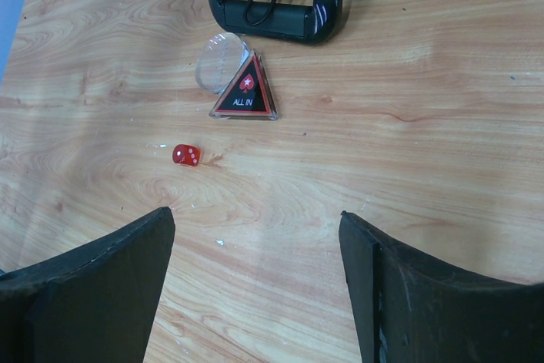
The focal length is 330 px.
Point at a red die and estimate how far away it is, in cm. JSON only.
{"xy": [186, 154], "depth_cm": 29.3}
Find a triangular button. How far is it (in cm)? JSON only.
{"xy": [245, 102], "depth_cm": 27.6}
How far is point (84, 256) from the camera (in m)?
0.090
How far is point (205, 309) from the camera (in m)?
0.267
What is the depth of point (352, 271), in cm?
12.2
